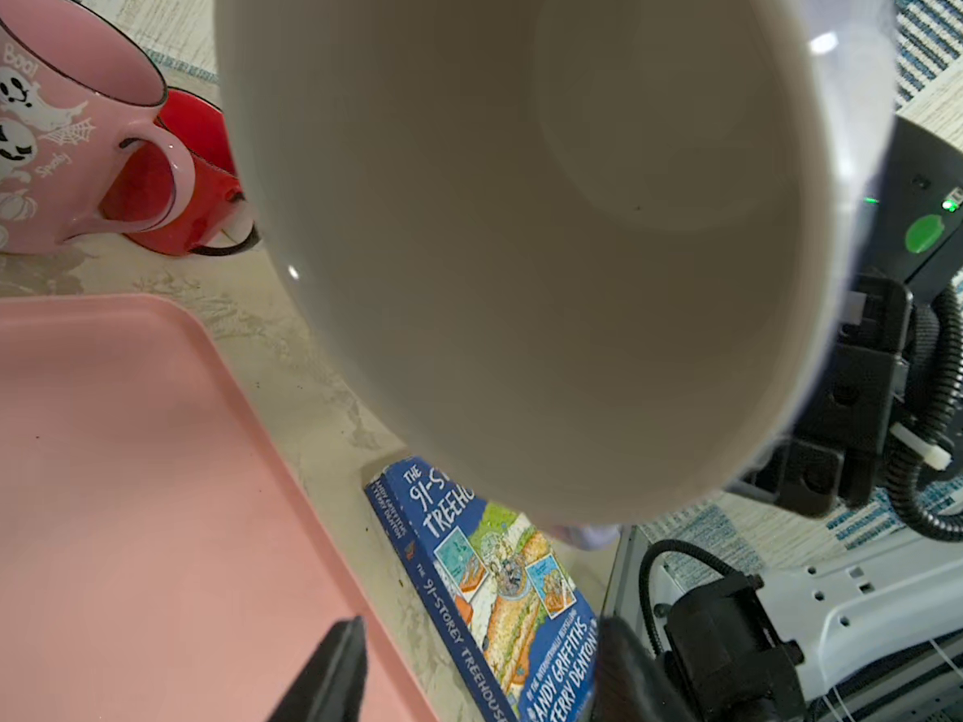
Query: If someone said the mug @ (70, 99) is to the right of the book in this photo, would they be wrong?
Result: Yes.
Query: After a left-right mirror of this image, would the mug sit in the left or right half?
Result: Right.
